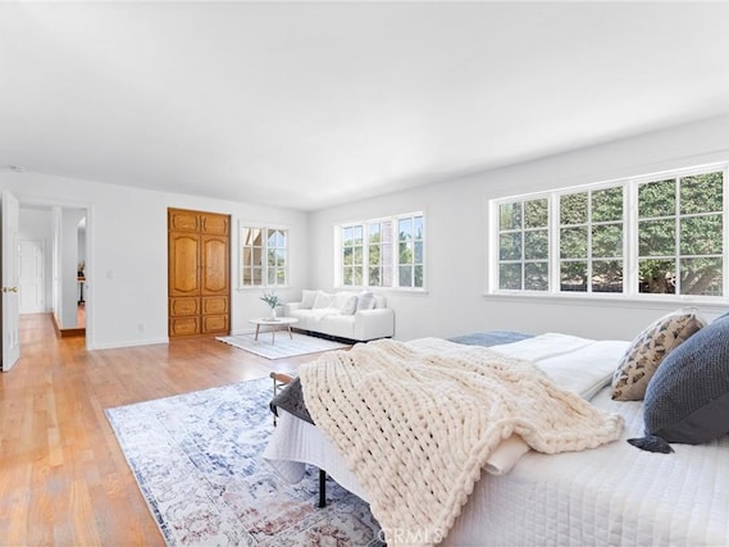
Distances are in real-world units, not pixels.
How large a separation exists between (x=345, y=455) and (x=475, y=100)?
2749mm

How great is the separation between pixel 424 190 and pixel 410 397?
191 inches

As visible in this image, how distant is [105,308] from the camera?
553cm

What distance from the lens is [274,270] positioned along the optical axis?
7652 millimetres

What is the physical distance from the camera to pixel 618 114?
3257 millimetres

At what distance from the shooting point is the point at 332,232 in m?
7.53

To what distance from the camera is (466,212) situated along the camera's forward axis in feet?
17.1

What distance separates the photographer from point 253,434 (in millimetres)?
2552

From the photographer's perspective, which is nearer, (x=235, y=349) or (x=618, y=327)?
(x=618, y=327)

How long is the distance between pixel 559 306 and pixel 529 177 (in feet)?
5.10

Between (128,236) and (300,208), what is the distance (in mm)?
3150

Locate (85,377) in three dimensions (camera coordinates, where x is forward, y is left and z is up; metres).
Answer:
(3.93, 3.00, -1.11)

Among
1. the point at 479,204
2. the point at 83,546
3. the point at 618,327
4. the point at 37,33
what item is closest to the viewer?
the point at 83,546

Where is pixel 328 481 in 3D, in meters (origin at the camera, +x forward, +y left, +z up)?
(2.03, 0.20, -1.12)

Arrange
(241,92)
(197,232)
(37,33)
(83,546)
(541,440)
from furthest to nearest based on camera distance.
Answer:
(197,232) > (241,92) > (37,33) > (83,546) > (541,440)

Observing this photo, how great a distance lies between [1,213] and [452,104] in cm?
530

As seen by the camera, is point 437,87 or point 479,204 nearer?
point 437,87

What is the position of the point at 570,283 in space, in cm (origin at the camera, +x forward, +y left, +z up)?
(435, -232, -12)

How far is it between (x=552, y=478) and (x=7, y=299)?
18.2 ft

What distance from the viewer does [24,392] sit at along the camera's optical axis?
3.38 metres

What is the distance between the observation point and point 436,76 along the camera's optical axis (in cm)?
261

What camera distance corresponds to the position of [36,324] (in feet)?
25.8

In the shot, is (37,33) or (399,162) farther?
(399,162)
